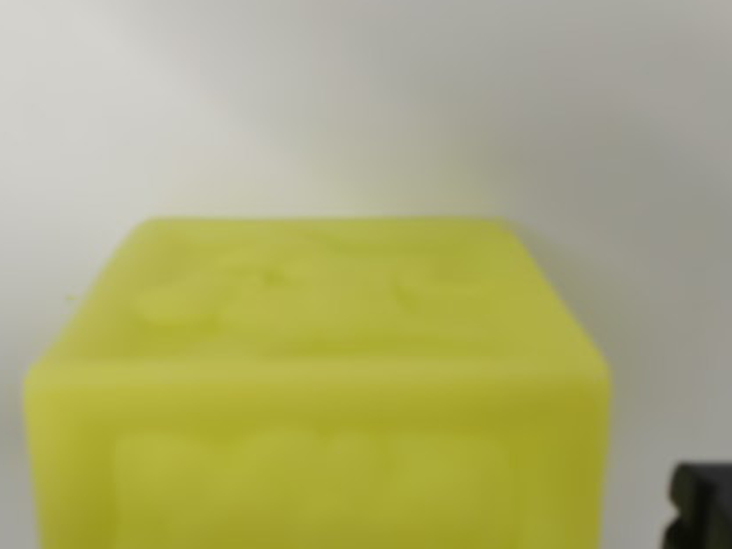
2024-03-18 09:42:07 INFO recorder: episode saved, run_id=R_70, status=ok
Guess how far the yellow cube at x=316, y=446 is from the lens. In cm, please. Return JSON.
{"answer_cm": 8.9}
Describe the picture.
A blurry close-up of a yellow-green block with raised or embossed faces against a plain pale grey background, with a dark object at the lower right edge.
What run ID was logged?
The logged run ID is R_70.
What depth does the camera see the spot at x=444, y=200 at (cm)? Return JSON.
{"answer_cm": 13.4}
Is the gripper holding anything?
No, the gripper doesn't appear to be holding anything in this view.
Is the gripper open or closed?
Can't tell from this view.
